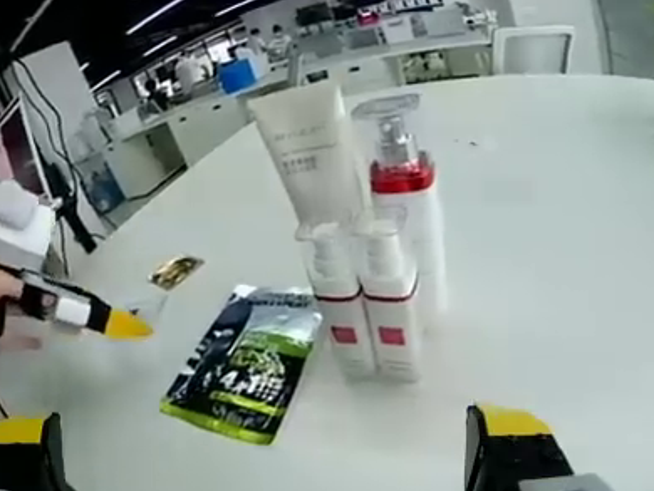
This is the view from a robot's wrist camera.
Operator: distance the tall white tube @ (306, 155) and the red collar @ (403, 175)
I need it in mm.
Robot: 60 millimeters.
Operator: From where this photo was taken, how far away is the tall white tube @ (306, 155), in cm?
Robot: 21.0 centimeters.
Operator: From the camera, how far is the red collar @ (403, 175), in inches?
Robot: 7.7 inches.
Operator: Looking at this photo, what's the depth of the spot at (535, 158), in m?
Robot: 0.441 meters.
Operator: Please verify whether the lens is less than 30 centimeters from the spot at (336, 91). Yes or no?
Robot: Yes.
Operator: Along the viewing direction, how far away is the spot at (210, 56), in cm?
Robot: 472.7 centimeters.
